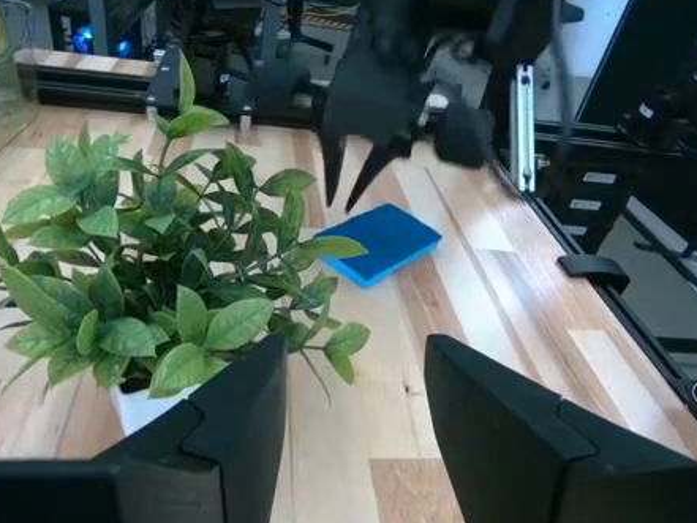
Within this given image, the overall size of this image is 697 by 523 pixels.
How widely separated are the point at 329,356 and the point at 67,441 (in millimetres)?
147

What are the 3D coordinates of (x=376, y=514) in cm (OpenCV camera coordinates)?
(1.4, 12.6, 25.4)

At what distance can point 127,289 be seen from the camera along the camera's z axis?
0.193 metres

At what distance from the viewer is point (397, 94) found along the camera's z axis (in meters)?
0.329

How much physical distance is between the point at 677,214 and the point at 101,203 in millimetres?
2702

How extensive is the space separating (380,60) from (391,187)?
0.221 m

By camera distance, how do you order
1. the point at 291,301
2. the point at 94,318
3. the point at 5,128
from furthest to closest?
the point at 5,128 > the point at 291,301 > the point at 94,318

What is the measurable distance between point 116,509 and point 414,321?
349 millimetres

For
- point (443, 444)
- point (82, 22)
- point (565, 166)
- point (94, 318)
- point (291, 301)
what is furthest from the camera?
point (82, 22)

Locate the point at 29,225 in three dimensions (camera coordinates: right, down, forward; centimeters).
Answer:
(-11.4, -1.3, 17.4)

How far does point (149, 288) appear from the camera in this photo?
19.6 centimetres

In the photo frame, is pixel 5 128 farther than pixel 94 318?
Yes

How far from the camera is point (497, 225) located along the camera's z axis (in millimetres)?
513

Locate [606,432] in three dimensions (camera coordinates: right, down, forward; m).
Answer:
(0.032, 0.022, 0.066)

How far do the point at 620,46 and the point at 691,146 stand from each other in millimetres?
2175

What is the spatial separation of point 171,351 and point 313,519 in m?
0.129

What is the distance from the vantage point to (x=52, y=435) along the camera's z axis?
0.252m

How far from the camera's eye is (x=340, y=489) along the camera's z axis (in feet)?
0.856

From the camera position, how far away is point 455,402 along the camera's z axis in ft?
0.294

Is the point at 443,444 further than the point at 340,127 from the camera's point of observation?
No

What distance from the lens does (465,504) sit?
87 millimetres

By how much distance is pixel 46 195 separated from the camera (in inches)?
6.79

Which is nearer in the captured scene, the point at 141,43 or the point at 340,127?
the point at 340,127
